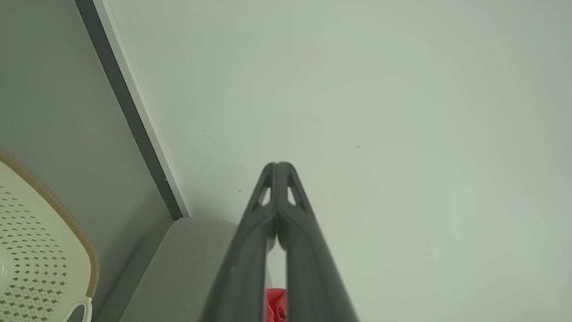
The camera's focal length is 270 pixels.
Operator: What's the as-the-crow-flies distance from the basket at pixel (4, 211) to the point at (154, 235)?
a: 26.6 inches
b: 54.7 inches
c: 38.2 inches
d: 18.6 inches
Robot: d
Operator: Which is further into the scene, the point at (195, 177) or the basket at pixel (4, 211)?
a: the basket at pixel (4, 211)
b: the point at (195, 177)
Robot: b
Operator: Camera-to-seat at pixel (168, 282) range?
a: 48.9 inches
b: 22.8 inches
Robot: b
